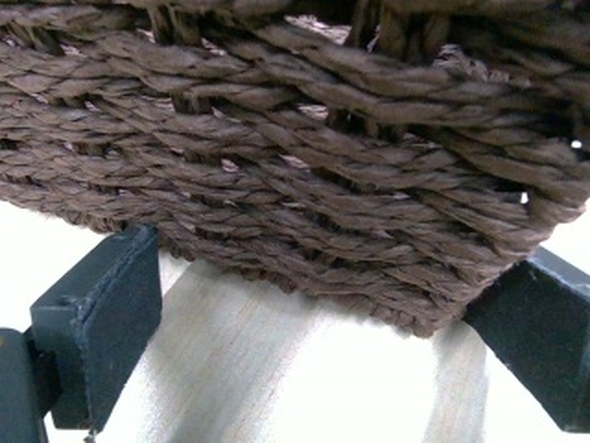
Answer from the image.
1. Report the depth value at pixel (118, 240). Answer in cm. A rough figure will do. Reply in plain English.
Pixel (118, 240) has a depth from the camera of 8 cm.
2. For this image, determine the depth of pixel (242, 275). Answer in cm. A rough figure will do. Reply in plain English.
Relative to the camera, pixel (242, 275) sits at a depth of 10 cm.
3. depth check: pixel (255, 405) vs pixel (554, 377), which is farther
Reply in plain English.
Looking at pixel (255, 405) and pixel (554, 377), the one further back is pixel (255, 405).
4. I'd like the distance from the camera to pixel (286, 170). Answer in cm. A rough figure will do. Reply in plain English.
The camera is separated from pixel (286, 170) by 7 cm.
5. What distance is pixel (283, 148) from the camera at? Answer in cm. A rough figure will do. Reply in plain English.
From the viewpoint of this photo, pixel (283, 148) is 6 cm away.
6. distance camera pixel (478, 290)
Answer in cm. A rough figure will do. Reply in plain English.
Along the camera's viewing axis, pixel (478, 290) is 7 cm out.
